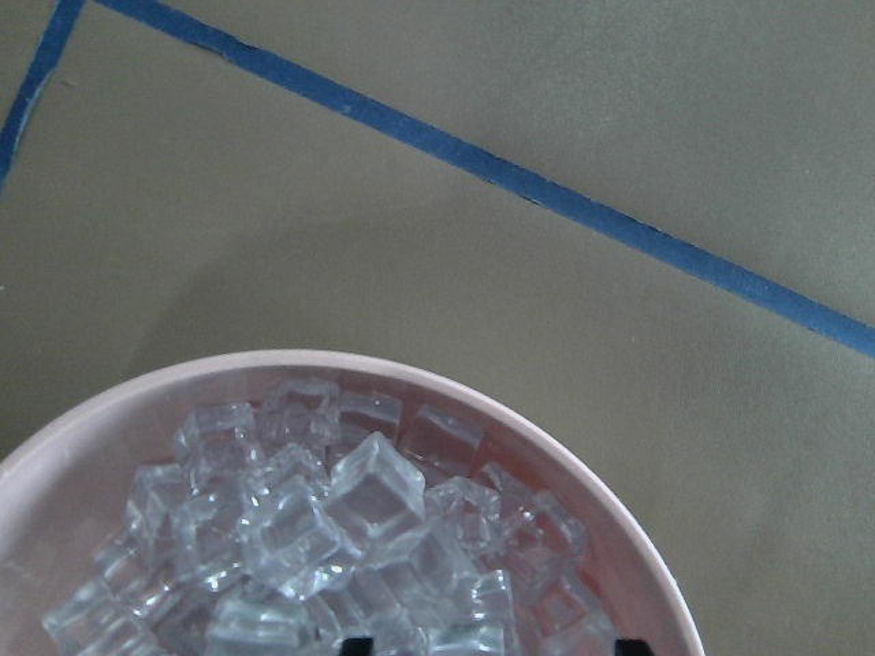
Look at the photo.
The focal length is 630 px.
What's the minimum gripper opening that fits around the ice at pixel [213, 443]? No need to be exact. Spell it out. Three centimetres
